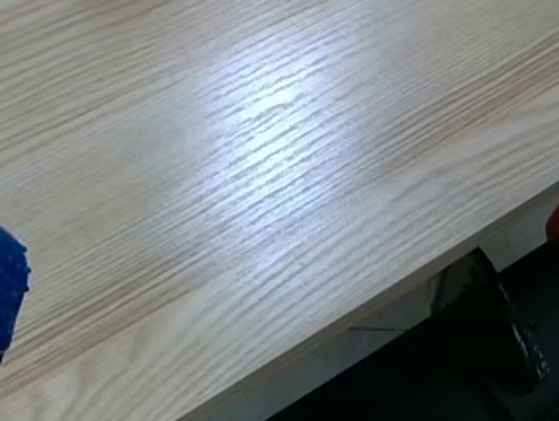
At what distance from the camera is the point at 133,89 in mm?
313

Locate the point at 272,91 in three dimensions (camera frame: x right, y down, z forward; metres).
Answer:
(-0.003, -0.048, 0.312)

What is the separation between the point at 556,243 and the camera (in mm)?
526

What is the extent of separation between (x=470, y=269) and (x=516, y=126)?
0.21 metres

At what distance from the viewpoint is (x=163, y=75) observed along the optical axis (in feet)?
1.04

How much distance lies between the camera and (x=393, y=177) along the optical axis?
29.1 cm

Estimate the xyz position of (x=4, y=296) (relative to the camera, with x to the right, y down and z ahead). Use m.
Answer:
(-0.038, 0.012, 0.106)

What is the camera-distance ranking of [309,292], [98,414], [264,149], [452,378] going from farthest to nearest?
[452,378], [264,149], [309,292], [98,414]

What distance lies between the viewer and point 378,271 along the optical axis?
27.2cm

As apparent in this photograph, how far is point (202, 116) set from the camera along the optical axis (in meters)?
0.31

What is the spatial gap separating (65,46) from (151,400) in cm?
15.9

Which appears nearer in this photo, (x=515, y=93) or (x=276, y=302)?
(x=276, y=302)

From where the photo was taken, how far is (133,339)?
0.26 metres

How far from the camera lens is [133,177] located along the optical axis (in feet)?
0.96

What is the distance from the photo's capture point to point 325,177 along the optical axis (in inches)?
11.48

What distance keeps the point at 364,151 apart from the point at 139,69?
10.0 centimetres

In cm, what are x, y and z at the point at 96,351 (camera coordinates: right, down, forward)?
(-6.2, 4.8, 25.8)

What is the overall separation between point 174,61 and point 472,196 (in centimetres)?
13.2

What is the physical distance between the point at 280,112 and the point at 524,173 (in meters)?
0.10

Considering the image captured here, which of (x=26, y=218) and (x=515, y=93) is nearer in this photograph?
(x=26, y=218)

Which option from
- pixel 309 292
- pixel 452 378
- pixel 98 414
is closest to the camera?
pixel 98 414

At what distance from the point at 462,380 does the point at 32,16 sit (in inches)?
12.98

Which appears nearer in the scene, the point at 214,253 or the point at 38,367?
the point at 38,367
